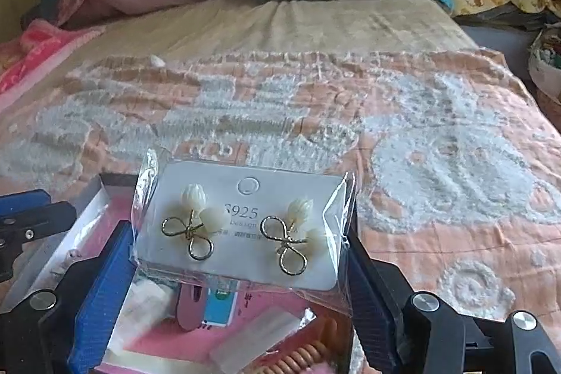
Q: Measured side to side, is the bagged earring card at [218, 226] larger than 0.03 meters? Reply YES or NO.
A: YES
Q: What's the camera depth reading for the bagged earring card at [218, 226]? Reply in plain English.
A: The camera is separated from the bagged earring card at [218, 226] by 0.115 meters.
